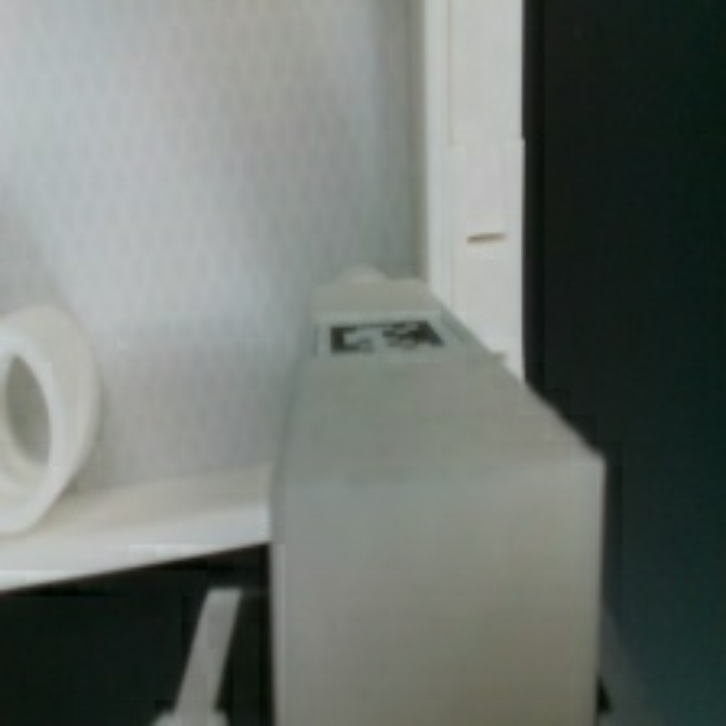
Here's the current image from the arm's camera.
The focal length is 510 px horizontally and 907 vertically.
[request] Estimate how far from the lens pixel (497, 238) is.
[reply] Approximately 5.8 in
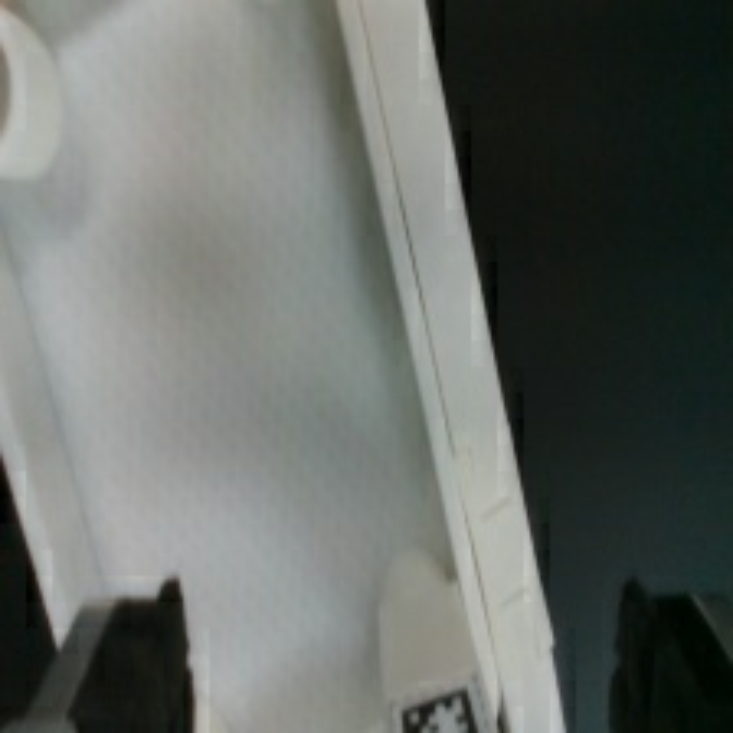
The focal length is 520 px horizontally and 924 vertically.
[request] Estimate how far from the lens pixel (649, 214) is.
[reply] Approximately 8.2 in
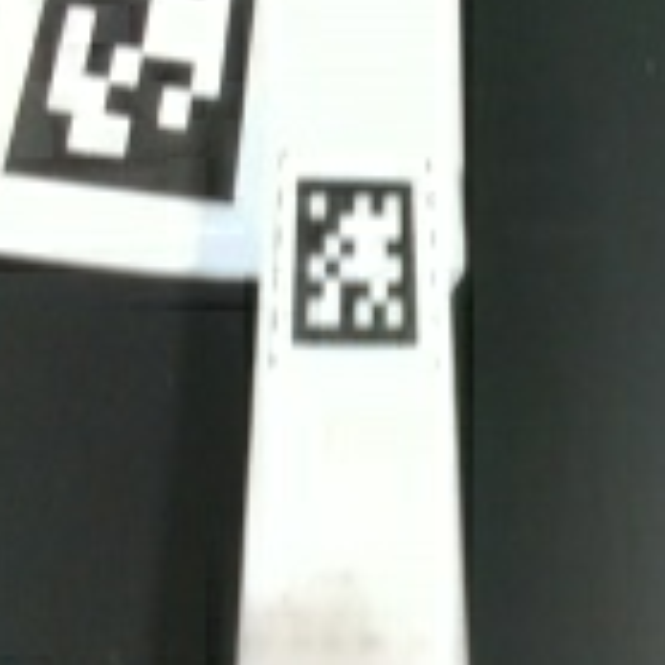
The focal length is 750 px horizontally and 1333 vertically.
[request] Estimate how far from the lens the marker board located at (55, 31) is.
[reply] Approximately 7.2 in
